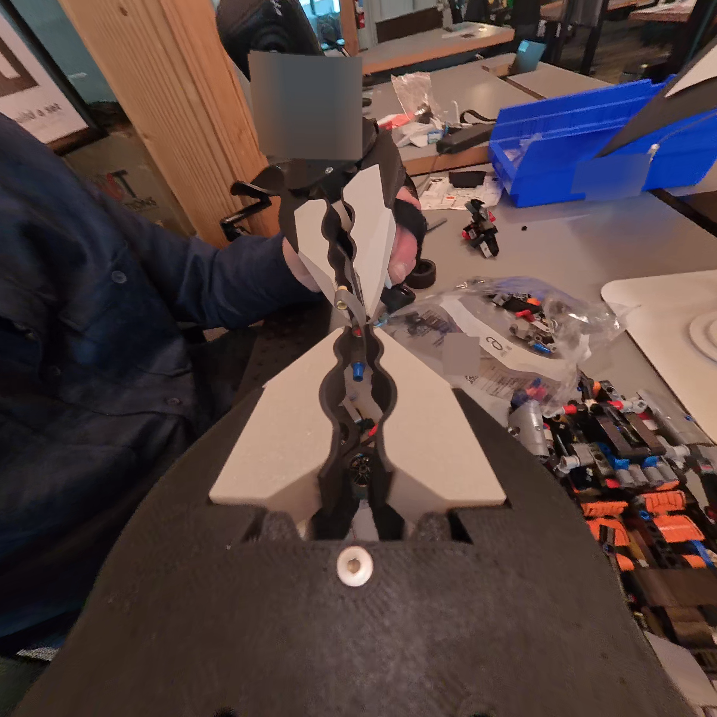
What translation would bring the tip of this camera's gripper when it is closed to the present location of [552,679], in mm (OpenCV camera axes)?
(25, 56, -114)

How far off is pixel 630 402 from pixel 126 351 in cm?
47.8

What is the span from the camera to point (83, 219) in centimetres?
30.2

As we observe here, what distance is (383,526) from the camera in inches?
9.34

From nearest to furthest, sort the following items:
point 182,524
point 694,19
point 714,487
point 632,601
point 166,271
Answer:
1. point 182,524
2. point 632,601
3. point 714,487
4. point 166,271
5. point 694,19

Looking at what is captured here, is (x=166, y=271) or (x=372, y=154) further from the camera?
(x=166, y=271)

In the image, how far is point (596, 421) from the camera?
0.20m

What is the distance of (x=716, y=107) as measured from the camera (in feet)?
0.86

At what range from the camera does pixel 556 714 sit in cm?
3.6

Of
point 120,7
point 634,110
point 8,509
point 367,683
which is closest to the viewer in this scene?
point 367,683

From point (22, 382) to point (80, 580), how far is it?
211 millimetres

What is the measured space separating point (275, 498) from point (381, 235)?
0.474 feet

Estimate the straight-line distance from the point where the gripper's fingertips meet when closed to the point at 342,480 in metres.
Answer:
0.16

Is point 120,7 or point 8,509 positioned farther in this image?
point 120,7

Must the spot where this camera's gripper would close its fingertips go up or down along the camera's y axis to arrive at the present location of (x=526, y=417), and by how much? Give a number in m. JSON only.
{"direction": "down", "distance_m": 0.060}

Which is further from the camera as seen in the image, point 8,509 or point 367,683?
point 8,509

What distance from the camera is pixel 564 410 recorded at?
0.23m

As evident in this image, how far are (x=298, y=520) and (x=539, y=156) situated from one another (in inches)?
23.08

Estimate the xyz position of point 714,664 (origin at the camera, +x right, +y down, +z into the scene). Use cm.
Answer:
(17.1, 14.7, 14.5)

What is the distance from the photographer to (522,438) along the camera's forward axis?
0.730ft

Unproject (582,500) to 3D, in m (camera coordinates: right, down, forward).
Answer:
(0.158, 0.100, 0.213)

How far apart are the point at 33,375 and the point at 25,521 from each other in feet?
0.38

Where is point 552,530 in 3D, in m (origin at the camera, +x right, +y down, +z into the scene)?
(0.038, 0.033, 0.058)

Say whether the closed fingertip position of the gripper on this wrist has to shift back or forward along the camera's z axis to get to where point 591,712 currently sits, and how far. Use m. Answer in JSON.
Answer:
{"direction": "back", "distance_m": 0.116}

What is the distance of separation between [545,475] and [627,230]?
1.756ft

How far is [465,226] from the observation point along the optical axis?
46.5 centimetres

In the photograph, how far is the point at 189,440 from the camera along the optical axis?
34.2 centimetres
